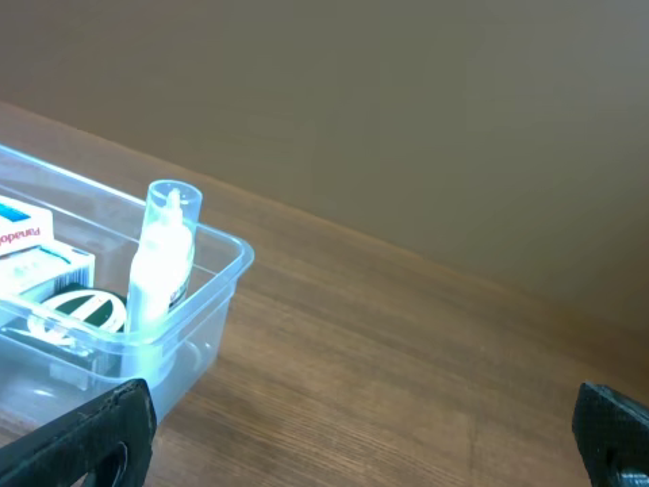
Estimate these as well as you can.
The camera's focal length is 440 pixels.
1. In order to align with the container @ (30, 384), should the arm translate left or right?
left
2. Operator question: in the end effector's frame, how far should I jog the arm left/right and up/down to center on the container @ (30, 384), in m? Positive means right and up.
[-0.221, -0.126]
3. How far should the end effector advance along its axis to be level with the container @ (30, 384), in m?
0.140
